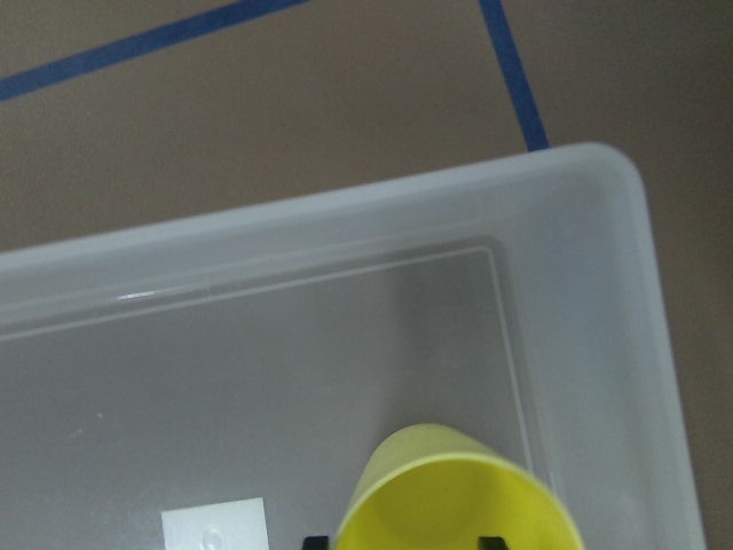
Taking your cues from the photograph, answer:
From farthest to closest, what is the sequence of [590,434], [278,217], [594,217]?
1. [590,434]
2. [594,217]
3. [278,217]

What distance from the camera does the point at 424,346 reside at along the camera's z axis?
0.786 feet

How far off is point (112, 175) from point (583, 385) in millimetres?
220

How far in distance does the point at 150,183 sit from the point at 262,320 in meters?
0.080

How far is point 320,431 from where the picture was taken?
0.780ft

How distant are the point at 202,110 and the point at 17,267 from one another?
126 mm

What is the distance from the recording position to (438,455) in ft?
0.561

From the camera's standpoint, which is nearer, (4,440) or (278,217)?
(278,217)

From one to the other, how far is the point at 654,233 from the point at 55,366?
0.277 meters

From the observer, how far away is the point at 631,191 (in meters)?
0.142

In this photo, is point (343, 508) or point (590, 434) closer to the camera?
point (590, 434)

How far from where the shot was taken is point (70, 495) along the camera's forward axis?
0.234 meters

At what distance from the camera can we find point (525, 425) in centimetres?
23.8

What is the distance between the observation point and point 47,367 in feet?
0.777

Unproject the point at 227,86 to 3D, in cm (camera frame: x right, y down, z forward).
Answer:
(-6.4, -8.7, 24.3)

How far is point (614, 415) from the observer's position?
19.0cm

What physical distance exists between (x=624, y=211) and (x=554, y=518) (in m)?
0.113

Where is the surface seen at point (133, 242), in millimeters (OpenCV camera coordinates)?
(-63, -10, 144)

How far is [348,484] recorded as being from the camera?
237mm

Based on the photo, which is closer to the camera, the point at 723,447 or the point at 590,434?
the point at 590,434

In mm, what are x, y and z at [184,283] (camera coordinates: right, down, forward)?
(-81, 2, 238)

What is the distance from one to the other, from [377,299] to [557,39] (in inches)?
5.76

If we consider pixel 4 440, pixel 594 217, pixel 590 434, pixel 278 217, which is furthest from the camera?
pixel 4 440
